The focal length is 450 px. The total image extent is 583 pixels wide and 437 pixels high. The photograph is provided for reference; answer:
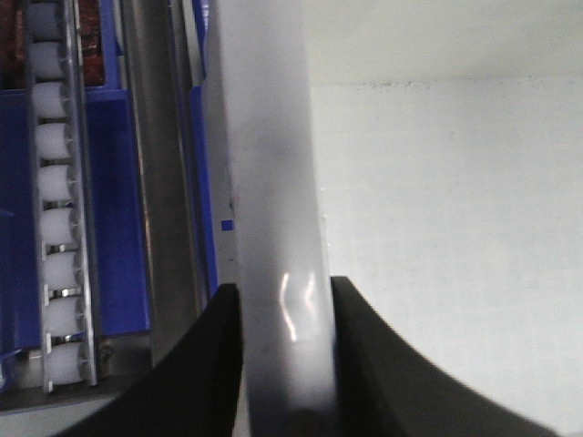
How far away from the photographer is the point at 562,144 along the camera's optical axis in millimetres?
330

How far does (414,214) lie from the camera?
0.980 ft

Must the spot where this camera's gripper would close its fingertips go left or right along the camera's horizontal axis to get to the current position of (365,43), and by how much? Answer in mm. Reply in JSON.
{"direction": "right", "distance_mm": 47}

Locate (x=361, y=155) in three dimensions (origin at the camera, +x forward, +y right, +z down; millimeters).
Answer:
(306, 55, -28)

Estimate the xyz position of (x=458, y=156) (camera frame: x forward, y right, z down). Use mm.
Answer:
(302, 118, -27)

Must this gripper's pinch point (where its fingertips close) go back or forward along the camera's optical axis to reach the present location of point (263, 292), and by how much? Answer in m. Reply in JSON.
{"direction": "back", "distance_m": 0.029}

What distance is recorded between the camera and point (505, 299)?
0.306 m

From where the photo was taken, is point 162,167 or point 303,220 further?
point 162,167

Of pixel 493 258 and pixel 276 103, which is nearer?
pixel 276 103

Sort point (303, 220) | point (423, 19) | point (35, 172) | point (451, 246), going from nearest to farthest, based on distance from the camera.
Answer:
point (303, 220) → point (423, 19) → point (451, 246) → point (35, 172)

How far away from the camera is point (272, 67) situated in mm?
97

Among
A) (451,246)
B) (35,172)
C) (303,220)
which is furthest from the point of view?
(35,172)

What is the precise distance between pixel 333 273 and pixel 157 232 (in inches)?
5.18

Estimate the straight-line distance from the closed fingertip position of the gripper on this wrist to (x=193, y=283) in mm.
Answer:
220

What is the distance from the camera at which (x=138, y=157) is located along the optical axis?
1.142 feet

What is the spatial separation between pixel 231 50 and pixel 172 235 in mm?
258

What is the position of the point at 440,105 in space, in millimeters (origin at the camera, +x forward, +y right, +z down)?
(302, 106, -60)

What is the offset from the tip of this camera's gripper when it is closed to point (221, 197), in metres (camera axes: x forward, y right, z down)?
(0.163, -0.037, -0.030)

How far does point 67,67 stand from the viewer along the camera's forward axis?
1.275ft

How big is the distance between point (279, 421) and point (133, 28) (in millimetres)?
366

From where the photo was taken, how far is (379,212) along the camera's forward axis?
304 mm

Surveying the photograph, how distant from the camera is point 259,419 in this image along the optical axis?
0.294ft

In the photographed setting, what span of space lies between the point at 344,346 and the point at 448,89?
0.253m

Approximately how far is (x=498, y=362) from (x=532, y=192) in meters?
0.119

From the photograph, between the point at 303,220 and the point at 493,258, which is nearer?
the point at 303,220

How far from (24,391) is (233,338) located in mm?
327

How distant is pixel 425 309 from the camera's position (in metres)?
0.298
